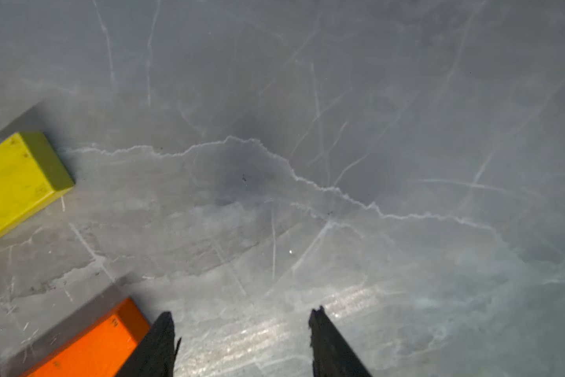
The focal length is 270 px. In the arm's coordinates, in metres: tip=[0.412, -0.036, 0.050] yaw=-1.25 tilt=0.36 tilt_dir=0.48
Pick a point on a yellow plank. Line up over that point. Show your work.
Yellow plank: at (17, 178)
Where the gripper would land: (250, 276)
Gap right in the picture ≈ -0.104 m
Gap up in the picture ≈ 0.046 m
Picture right, in the arm's axes = (cos(yaw), sin(yaw)) = (cos(-1.25), sin(-1.25)) = (0.315, -0.949)
Picture up, in the arm's axes = (-sin(yaw), cos(yaw)) = (0.949, 0.315)
Move = gap right · picture right + gap up · picture up = -0.104 · (0.315, -0.949) + 0.046 · (0.949, 0.315) = (0.011, 0.113) m
Goal = tip + move = (0.412, -0.036) + (0.011, 0.113) = (0.423, 0.077) m
Length of the move = √(0.011² + 0.113²) = 0.114 m
Lined up before the move (within 0.02 m)? 0.114 ≥ 0.02, so no
